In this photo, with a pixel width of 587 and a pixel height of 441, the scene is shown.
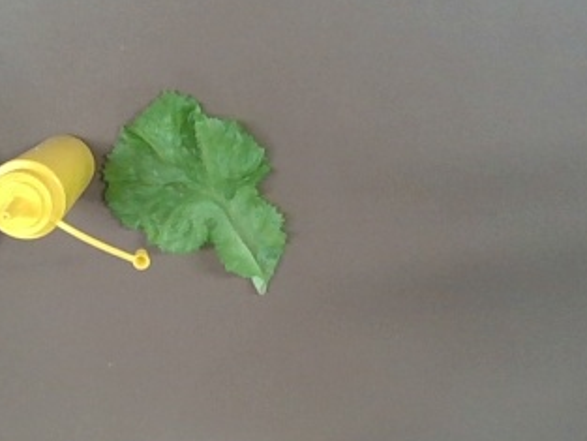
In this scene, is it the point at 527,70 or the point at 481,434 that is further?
the point at 481,434

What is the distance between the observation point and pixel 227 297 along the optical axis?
1.912 ft

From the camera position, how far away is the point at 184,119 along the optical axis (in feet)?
1.746

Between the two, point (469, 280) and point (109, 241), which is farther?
point (469, 280)

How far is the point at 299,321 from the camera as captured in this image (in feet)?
1.953

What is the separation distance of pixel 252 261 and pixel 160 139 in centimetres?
11.7

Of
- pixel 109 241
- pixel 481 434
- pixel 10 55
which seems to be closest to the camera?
pixel 10 55

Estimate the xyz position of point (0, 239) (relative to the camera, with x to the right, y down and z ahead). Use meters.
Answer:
(-0.230, 0.015, 0.547)

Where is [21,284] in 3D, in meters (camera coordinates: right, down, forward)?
(-0.217, 0.051, 0.559)

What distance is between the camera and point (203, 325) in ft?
1.922

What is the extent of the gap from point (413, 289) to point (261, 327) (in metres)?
0.126

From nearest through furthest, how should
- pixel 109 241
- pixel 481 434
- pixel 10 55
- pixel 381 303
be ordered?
pixel 10 55
pixel 109 241
pixel 381 303
pixel 481 434

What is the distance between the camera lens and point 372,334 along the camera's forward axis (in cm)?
60.6

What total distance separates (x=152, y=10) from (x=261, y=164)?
0.455 feet

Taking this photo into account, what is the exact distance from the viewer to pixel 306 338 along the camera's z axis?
1.968 feet

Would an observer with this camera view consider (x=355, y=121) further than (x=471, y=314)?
No

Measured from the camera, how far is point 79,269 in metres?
0.562

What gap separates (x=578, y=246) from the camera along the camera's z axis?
1.995ft

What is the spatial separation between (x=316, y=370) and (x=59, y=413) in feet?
0.716

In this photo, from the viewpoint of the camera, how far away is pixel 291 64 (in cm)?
54.3

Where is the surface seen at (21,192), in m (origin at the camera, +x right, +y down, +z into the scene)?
(-0.153, -0.016, 0.393)

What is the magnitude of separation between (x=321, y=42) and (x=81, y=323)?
290mm

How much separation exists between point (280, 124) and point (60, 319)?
0.235 m
